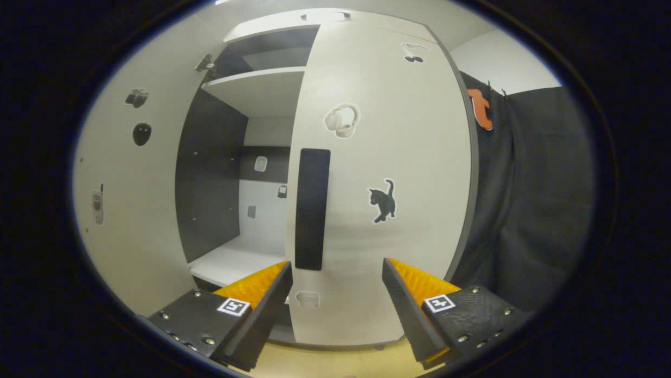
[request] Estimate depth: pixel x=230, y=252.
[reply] Looks like 0.365 meters.
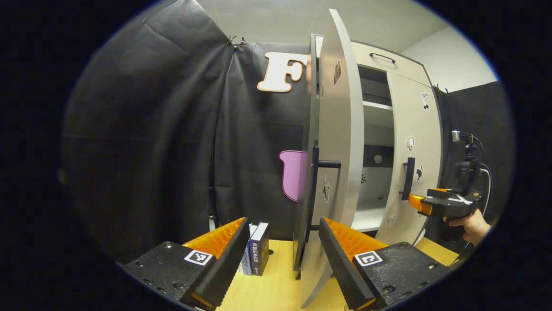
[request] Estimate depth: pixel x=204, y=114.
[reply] Looks like 0.591 meters.
